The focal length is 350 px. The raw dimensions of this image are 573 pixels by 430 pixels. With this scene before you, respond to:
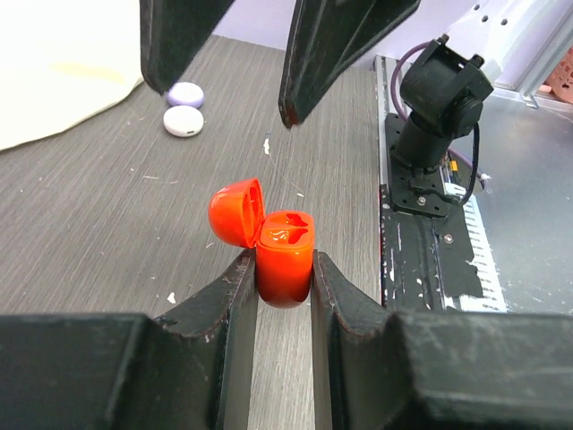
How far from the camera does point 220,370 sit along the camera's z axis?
0.064 metres

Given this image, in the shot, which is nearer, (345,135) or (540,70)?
(345,135)

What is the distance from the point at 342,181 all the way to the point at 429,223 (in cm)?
11.4

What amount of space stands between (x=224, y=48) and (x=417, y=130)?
14.89 inches

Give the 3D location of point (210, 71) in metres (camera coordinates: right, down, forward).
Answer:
(-0.121, -0.231, 0.556)

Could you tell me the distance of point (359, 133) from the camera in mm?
509

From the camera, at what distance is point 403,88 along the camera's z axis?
397mm

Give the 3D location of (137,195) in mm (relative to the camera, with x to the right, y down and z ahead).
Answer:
(-159, -22, 373)

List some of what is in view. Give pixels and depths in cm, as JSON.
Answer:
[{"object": "red charging case", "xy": [285, 259], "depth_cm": 11.5}]

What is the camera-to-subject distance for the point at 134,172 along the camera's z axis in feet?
1.293

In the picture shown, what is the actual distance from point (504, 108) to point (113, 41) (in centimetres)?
65.4

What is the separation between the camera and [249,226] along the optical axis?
122 mm

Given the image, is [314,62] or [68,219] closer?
[314,62]

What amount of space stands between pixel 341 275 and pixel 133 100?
46.5 cm

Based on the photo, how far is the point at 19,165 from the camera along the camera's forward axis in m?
0.375

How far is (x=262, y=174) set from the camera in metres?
0.425

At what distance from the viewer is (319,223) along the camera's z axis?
0.389 meters

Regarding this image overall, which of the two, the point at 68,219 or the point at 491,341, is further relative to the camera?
the point at 68,219
